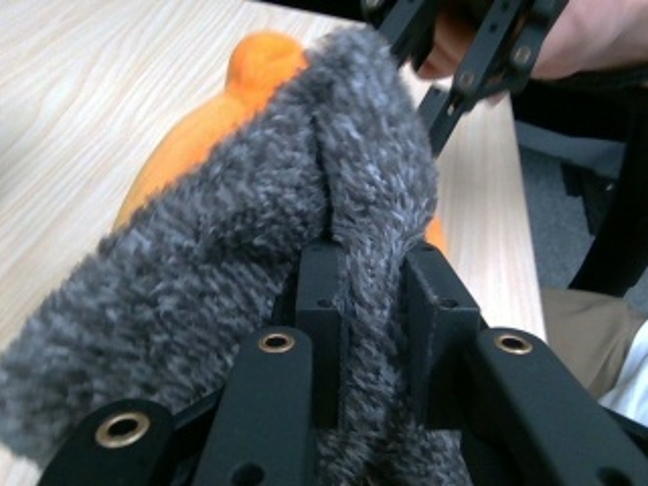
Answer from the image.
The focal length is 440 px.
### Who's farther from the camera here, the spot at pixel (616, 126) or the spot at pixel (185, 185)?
My answer is the spot at pixel (616, 126).

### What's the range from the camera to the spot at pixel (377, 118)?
Estimated at 10 cm.

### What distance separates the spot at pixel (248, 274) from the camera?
It's about 10 cm away.

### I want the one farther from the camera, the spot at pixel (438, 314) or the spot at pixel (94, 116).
The spot at pixel (94, 116), by depth.

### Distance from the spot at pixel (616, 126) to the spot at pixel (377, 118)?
approx 142 cm

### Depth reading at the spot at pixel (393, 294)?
The spot at pixel (393, 294) sits about 9 cm away.

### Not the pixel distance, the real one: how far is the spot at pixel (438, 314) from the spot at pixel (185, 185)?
They're about 6 cm apart.

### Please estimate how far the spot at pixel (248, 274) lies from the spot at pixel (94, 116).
29 cm or so.

